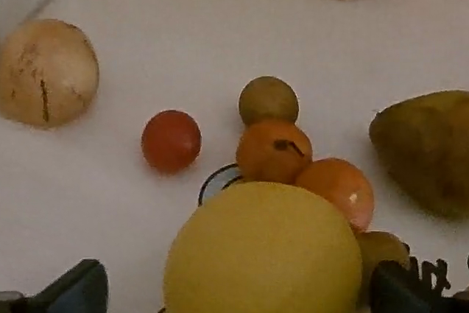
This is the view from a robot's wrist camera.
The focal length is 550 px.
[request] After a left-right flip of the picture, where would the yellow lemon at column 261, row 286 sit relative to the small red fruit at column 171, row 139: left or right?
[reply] left
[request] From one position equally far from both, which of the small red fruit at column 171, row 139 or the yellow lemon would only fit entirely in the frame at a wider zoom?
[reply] the yellow lemon
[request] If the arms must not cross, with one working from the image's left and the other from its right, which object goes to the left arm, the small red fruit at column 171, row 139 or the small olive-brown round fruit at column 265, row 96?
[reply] the small red fruit
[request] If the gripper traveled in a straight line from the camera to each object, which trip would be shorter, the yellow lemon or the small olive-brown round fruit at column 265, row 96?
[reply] the yellow lemon
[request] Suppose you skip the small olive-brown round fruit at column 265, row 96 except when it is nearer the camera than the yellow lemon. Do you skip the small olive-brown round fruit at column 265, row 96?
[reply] yes
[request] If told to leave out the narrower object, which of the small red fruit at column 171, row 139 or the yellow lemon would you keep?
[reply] the yellow lemon
